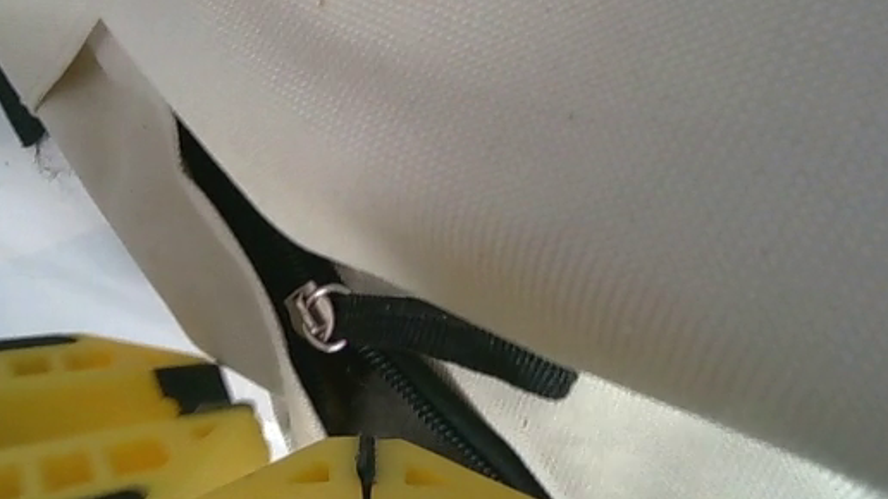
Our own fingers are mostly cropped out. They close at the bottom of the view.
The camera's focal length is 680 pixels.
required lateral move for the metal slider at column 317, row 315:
left
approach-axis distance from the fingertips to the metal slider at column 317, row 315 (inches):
1.7
